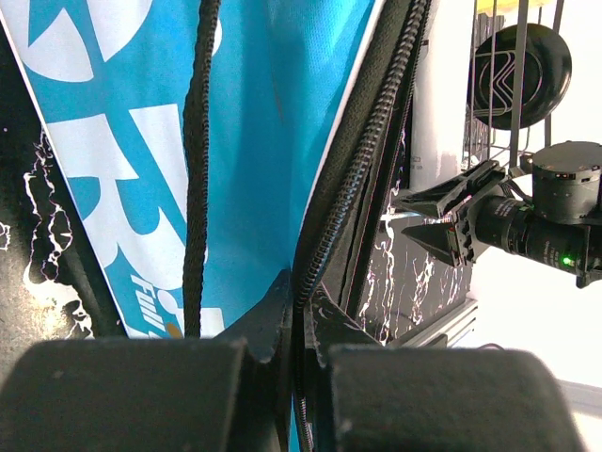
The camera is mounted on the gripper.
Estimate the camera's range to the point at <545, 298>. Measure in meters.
It's about 0.789 m away.
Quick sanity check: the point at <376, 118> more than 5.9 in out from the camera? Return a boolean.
false
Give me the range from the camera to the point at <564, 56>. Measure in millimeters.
500 mm.
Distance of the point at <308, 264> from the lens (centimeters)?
Approximately 10.5 cm.
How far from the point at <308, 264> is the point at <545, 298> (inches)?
34.4 in or so.
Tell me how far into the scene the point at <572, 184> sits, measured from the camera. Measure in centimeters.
Around 29.9 cm.
